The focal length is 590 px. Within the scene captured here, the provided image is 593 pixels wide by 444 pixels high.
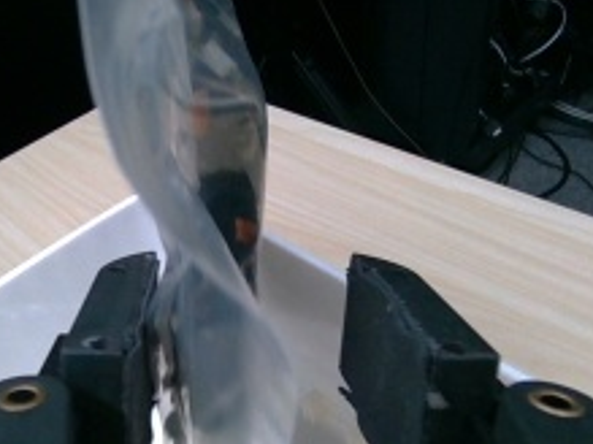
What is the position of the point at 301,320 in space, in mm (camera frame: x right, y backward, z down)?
(2, -242, 40)

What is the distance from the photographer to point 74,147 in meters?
0.472

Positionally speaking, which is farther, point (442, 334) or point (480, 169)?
point (480, 169)

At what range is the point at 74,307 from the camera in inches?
9.60

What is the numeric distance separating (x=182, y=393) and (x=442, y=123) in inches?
52.87

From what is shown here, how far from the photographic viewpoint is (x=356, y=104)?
144.1cm

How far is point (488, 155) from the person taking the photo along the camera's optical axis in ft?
4.772

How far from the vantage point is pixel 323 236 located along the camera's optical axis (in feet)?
1.194

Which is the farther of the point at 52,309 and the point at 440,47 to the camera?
the point at 440,47

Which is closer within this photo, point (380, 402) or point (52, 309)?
point (380, 402)

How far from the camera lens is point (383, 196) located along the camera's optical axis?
389 mm

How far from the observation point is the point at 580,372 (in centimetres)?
28.3

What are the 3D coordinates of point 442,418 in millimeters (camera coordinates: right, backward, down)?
(18, -76, 25)

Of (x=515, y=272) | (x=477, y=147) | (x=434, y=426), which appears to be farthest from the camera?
(x=477, y=147)

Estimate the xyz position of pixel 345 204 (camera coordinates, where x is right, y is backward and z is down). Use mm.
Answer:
(29, -386, -11)

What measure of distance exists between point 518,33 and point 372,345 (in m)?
1.489

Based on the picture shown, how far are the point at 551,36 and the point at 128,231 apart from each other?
1420mm

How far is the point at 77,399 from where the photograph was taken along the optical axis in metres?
0.071

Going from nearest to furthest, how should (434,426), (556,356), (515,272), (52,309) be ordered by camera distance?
(434,426) < (52,309) < (556,356) < (515,272)

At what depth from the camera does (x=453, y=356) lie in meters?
0.075

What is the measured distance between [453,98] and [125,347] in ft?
4.370

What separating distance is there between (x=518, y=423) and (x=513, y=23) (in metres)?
1.480

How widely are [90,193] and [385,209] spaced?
21.0 cm
